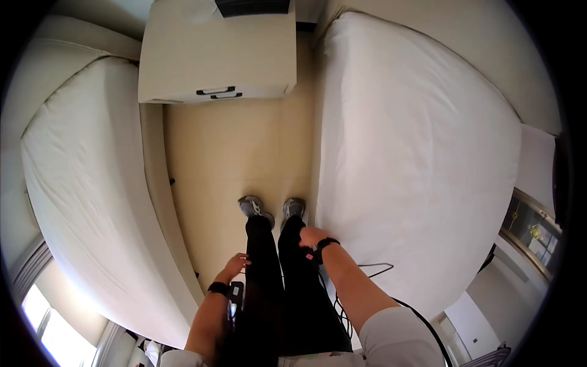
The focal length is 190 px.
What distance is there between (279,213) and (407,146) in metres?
0.773

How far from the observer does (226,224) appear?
109.2 centimetres

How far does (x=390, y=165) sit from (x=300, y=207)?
1.931ft

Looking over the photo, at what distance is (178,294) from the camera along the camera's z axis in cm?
71.2

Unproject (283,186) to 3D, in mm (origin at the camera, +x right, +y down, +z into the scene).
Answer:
(13, 31, 1031)

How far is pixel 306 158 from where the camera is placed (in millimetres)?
1000

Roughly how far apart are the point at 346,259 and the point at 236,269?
318mm

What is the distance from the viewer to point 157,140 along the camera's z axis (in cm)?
70.8

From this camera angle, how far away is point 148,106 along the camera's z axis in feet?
2.056

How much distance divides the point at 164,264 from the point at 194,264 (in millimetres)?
584

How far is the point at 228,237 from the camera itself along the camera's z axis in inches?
43.26

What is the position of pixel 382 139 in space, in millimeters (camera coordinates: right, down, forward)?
(265, -108, 431)

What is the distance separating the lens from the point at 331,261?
0.427 m

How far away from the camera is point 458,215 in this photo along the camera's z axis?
0.513 metres

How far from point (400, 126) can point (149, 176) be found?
959mm

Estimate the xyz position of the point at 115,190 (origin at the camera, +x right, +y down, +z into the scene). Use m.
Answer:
(-0.630, 0.037, 0.505)

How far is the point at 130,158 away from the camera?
1.820ft
